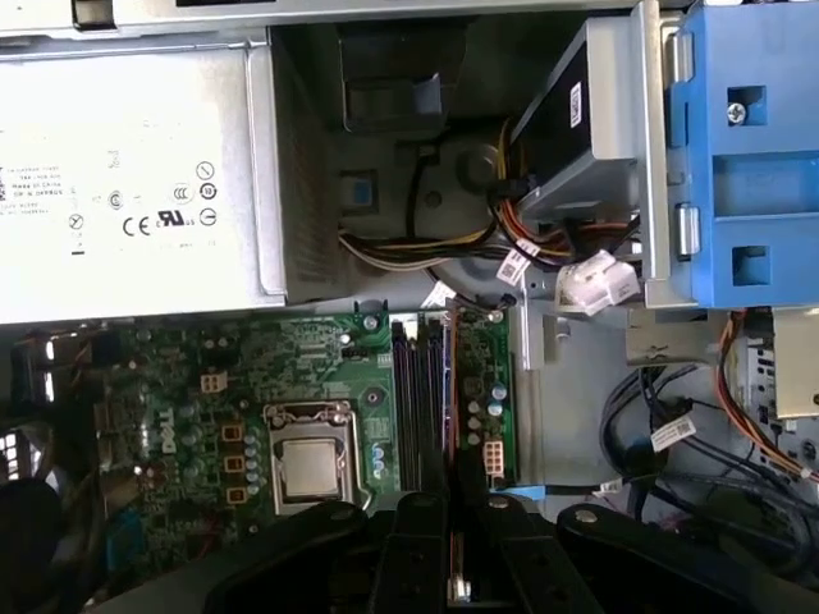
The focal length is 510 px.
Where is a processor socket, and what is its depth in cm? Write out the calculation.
Pixel: (314, 434)
Edge pixels: (271, 460), (358, 452)
Size in the image = sqrt((358 - 271)^2 + (460 - 452)^2) = 87 px
Physical size ≈ 5.0 cm
Depth = focal length * physical size / size in the image = 510 * 5.0 / 87 = 29.3 cm
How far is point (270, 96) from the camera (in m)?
0.146
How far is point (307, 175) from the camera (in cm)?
19.4
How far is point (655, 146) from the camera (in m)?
0.141
